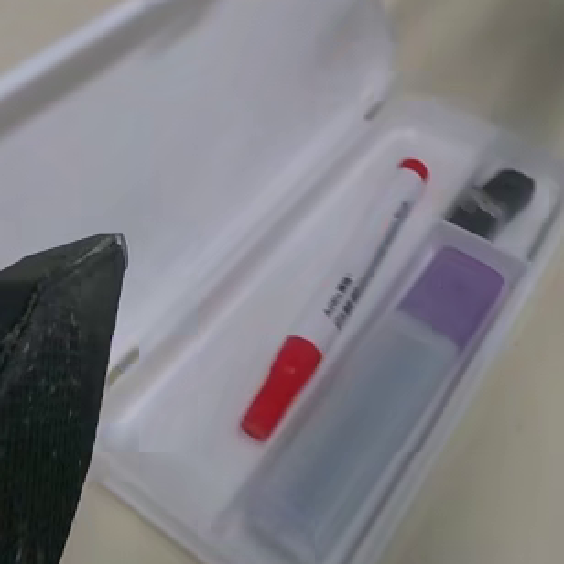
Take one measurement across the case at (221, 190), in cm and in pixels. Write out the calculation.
Actual size ≈ 16.3 cm
Endpoints: (85, 26), (438, 451)
Apparent size = √((438 - 85)² + (451 - 26)²) = 552 px
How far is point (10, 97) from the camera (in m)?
0.183
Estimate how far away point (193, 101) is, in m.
0.236
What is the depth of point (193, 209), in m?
0.244
